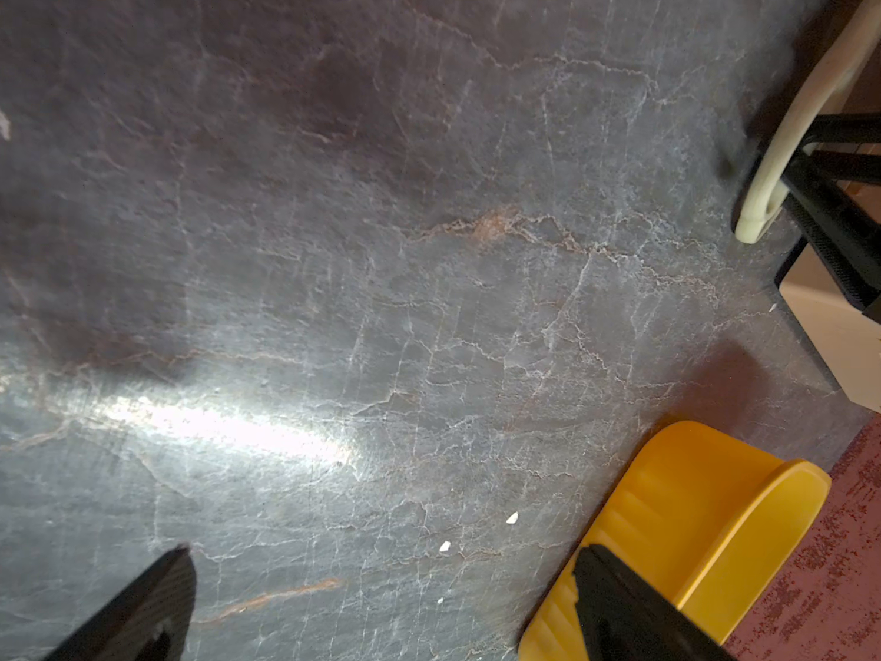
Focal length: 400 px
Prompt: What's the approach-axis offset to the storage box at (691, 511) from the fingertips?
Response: 4.0in

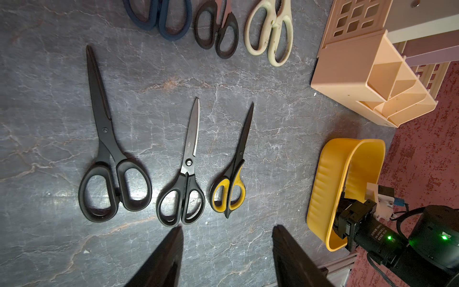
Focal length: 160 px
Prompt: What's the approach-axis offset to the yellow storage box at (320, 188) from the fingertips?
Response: 8.4in

